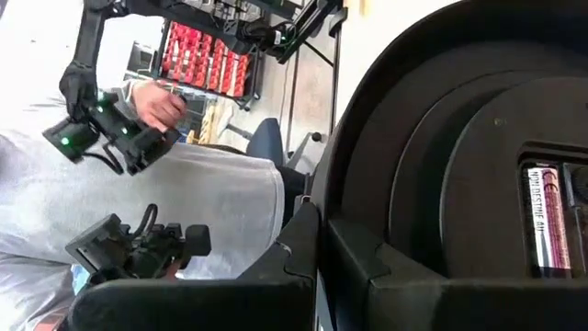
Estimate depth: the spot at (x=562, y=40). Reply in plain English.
Close to 13.6 centimetres.
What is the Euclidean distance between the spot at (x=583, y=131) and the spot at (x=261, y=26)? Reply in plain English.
Just about 75.2 centimetres.
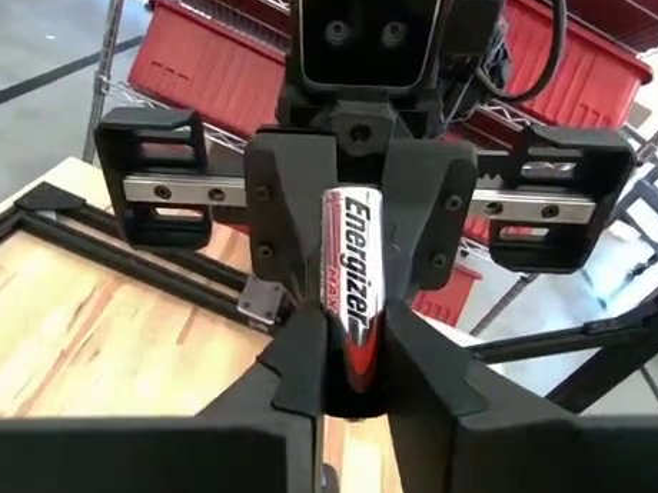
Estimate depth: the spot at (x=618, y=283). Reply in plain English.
Close to 344.4 centimetres.
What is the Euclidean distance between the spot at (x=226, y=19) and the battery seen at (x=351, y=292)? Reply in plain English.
Just about 164.2 centimetres.
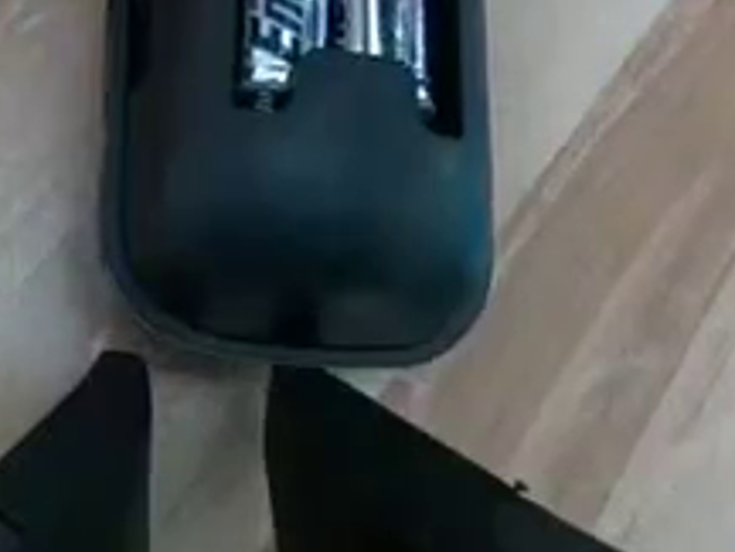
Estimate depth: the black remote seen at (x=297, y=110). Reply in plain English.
Close to 10.5 centimetres.
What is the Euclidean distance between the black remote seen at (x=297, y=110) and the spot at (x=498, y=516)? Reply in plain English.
Just about 4.5 centimetres.
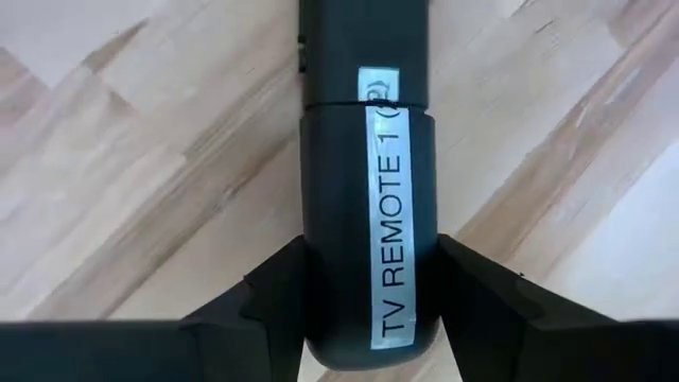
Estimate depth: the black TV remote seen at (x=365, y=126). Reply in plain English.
Close to 9.1 centimetres.
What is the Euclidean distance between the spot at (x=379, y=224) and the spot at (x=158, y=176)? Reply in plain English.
Just about 7.6 centimetres.
